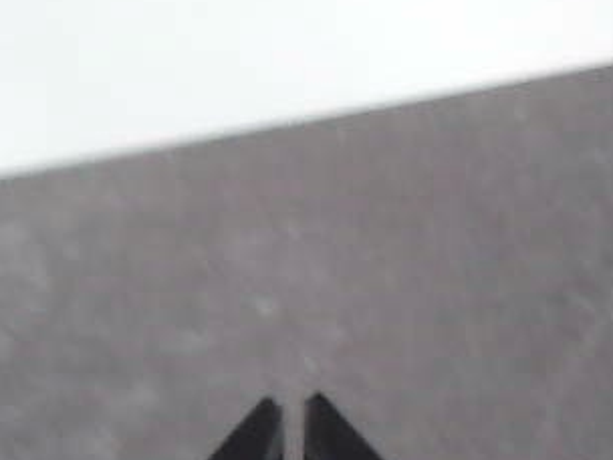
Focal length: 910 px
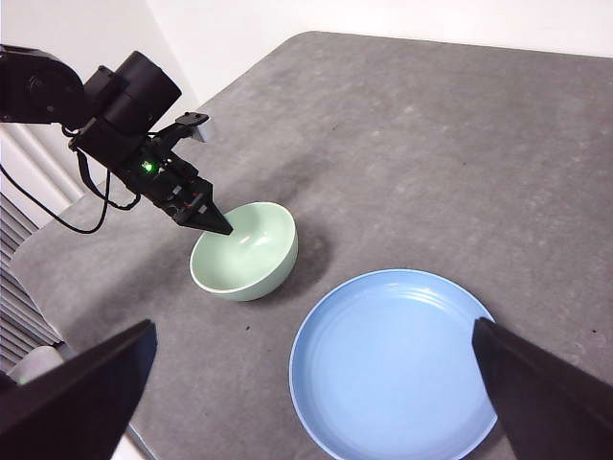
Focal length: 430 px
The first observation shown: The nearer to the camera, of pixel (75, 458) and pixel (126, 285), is pixel (75, 458).
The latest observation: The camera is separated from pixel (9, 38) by 111 centimeters.
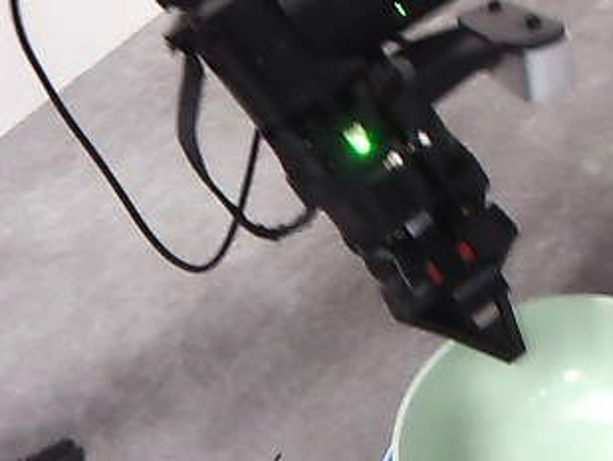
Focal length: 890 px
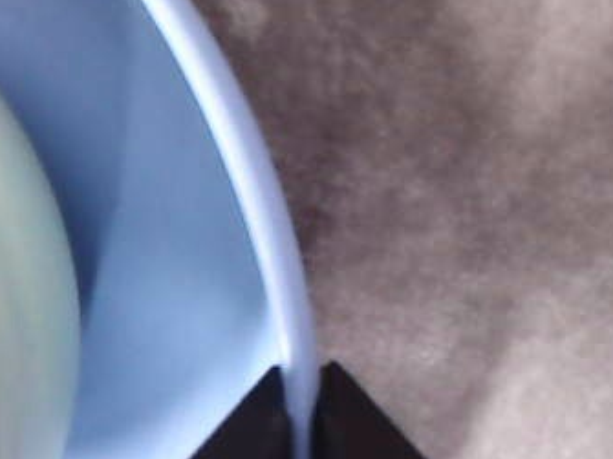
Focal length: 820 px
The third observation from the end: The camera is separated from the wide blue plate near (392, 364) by 41 centimeters.
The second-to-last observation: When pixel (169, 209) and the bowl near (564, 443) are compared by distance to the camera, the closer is the bowl near (564, 443).
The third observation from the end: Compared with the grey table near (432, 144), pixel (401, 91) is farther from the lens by 11 centimeters.
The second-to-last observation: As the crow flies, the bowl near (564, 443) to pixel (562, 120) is 28 centimeters.
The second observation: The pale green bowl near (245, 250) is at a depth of 57 centimeters.
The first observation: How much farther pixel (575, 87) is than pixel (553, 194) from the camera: 14 centimeters.
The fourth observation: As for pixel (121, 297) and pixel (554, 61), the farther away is pixel (121, 297).
